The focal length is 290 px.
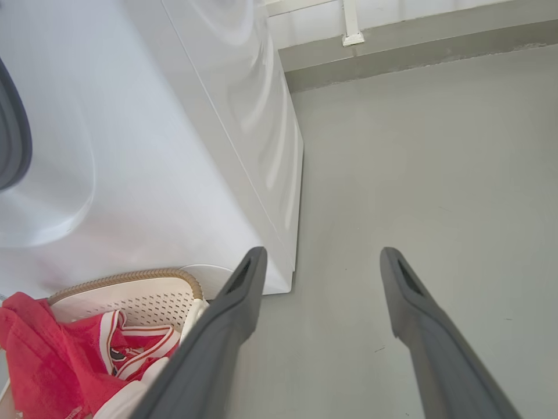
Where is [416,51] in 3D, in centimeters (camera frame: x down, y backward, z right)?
(-47.2, -83.6, 40.8)

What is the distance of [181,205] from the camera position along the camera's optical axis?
1.014ft

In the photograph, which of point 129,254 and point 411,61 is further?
point 411,61

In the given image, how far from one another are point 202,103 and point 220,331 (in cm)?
23.1

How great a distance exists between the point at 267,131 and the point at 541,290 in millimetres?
448

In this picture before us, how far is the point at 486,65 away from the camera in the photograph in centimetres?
75.8

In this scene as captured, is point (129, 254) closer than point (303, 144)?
Yes

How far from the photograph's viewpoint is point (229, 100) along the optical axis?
319 mm

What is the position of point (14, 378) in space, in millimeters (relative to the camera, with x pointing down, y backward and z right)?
(208, -356, -328)

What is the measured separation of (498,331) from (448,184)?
28.5 centimetres

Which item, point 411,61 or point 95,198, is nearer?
point 95,198

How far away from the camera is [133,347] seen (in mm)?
452

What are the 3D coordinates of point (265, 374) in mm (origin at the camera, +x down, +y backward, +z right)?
(232, -386, -20)

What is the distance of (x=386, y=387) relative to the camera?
32.2 centimetres

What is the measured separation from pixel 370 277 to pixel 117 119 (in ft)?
1.23

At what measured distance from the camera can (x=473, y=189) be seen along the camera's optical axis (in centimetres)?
48.5

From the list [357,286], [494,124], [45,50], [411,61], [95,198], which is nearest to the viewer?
[45,50]

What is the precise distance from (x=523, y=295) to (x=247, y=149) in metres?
0.41

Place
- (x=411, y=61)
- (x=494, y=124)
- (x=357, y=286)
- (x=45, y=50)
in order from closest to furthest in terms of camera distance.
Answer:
(x=45, y=50) < (x=357, y=286) < (x=494, y=124) < (x=411, y=61)

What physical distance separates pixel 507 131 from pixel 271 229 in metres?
0.55

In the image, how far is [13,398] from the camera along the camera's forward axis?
35.5 cm

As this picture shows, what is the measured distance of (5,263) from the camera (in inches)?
16.83

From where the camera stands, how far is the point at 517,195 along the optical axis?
44.5 centimetres
